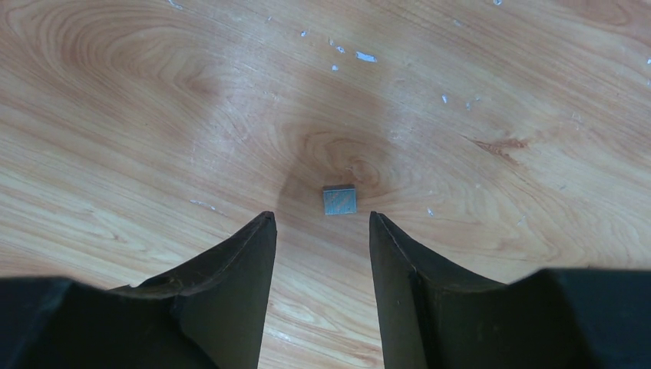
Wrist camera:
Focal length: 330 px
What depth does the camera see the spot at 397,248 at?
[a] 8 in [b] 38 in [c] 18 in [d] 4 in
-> d
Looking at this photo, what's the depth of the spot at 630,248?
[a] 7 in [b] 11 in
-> a
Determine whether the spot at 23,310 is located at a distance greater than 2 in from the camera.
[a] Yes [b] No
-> b
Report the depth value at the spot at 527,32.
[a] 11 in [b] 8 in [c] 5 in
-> c
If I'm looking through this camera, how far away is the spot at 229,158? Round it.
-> 6 in
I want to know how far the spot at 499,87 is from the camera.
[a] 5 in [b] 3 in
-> a
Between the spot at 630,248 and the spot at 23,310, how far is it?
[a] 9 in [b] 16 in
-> a
